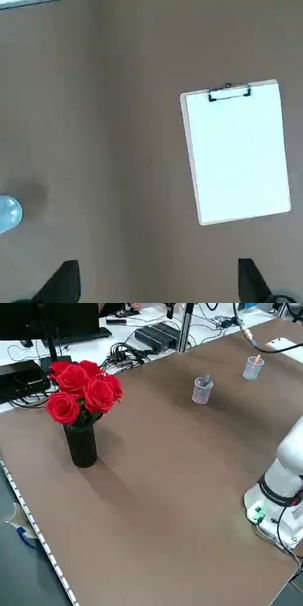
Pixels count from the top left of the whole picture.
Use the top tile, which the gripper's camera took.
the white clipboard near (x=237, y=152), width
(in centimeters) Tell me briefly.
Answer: The breadth of the white clipboard near (x=237, y=152) is about 22.3 cm.
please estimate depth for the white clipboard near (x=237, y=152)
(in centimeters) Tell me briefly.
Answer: From where the picture was taken, the white clipboard near (x=237, y=152) is about 61.9 cm away.
